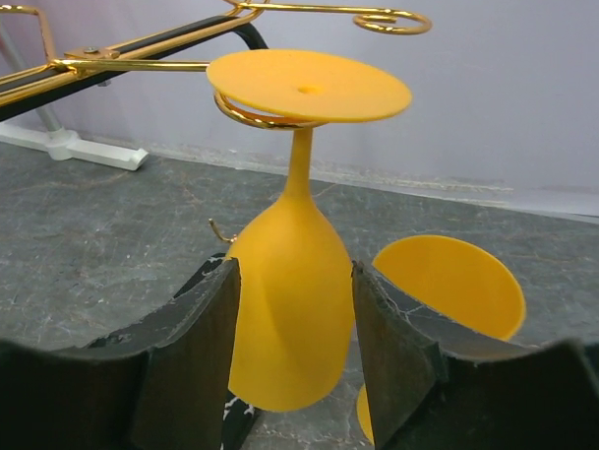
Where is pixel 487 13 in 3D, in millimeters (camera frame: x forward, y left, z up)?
(409, -202, 227)

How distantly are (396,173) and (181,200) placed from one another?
0.318m

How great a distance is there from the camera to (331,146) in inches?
21.96

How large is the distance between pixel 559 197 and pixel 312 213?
19.32 inches

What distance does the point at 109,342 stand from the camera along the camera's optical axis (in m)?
0.072

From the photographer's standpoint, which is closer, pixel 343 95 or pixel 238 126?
pixel 343 95

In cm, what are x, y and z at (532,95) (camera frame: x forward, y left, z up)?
(45.0, -27.6, 15.4)

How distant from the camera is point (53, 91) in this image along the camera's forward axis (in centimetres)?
16.3

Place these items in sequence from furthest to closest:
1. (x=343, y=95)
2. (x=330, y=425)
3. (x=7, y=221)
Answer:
(x=7, y=221) → (x=330, y=425) → (x=343, y=95)

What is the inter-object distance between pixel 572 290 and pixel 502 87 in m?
0.245

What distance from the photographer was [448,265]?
251 mm

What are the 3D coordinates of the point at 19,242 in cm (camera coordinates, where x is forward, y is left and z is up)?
(50.4, 37.2, -2.3)

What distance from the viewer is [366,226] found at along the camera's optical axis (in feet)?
1.659

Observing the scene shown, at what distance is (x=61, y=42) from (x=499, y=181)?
2.261 feet

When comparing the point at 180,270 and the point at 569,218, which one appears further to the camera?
the point at 569,218

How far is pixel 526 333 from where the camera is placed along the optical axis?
1.236 ft

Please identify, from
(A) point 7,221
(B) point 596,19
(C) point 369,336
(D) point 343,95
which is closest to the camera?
(C) point 369,336

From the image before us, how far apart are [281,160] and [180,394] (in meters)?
0.540

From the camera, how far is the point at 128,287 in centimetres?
43.9

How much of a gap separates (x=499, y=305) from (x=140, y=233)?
0.438m

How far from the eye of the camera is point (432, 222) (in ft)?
1.675

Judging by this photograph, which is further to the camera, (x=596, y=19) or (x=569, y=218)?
(x=569, y=218)

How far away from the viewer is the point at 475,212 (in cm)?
52.2
